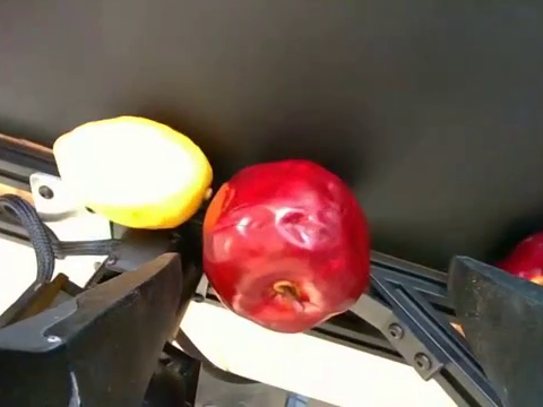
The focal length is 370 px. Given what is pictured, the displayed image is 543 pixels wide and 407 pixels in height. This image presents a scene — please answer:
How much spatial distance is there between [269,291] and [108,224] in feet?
0.426

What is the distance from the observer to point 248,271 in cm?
12.9

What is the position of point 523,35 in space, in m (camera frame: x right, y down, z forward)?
(0.100, -0.067, 0.145)

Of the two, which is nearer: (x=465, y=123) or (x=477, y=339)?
(x=477, y=339)

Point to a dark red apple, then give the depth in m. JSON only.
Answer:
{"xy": [286, 244], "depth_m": 0.125}

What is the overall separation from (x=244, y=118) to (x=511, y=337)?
150 millimetres

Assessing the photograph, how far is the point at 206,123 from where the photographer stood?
196mm

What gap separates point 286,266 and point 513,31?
0.129 meters

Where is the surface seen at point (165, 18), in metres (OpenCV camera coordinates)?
(-0.049, -0.086, 0.169)

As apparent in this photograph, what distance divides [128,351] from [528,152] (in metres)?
0.187

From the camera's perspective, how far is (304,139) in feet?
0.627

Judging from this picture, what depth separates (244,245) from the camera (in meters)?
0.128

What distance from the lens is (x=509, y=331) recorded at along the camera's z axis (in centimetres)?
7.7

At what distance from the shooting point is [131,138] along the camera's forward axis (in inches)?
6.71

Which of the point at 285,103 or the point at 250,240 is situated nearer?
the point at 250,240

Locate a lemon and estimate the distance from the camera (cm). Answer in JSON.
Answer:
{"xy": [134, 171], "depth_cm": 17.1}

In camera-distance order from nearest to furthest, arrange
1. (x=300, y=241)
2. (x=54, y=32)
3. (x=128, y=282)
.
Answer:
(x=128, y=282)
(x=300, y=241)
(x=54, y=32)

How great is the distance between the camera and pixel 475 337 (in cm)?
9.1

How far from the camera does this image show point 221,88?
18.3 centimetres
